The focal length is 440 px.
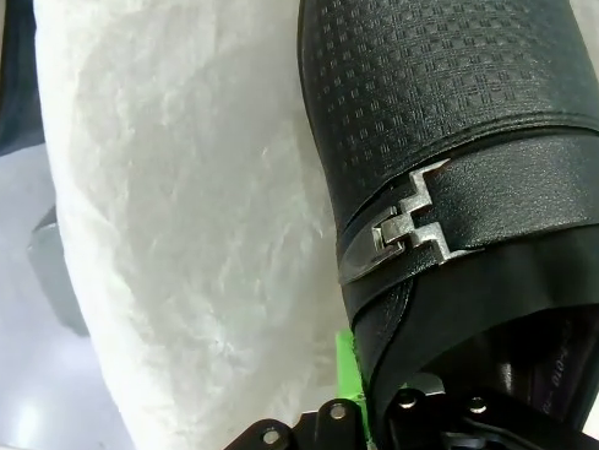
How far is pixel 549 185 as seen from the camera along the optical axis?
93 mm

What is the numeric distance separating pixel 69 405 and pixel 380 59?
5.869ft

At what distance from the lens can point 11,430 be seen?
1553 millimetres

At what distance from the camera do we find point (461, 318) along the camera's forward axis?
0.315 ft

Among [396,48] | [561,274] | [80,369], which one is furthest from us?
[80,369]

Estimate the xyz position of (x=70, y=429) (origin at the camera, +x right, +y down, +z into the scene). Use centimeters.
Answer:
(-95.1, 82.5, 151.8)

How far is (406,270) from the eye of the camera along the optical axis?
0.103 m

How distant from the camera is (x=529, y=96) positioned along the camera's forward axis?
99 mm

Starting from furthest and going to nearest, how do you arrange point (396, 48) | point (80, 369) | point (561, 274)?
point (80, 369)
point (396, 48)
point (561, 274)

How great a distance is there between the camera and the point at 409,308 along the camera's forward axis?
10.2 centimetres

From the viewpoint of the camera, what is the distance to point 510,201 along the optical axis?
0.094 m

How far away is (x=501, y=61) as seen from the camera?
0.102 metres

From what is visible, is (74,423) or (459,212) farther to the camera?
(74,423)

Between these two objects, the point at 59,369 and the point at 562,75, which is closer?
the point at 562,75

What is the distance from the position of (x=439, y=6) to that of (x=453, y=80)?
22 mm

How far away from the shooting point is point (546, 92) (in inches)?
3.89

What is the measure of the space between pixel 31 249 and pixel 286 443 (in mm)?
909

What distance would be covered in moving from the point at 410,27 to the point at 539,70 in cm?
3.6

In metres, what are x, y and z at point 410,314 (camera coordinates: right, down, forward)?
(0.027, 0.021, 0.102)

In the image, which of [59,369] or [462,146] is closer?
[462,146]

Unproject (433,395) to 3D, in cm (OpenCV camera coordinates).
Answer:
(3.6, 4.5, 10.9)

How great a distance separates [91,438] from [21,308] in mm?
644
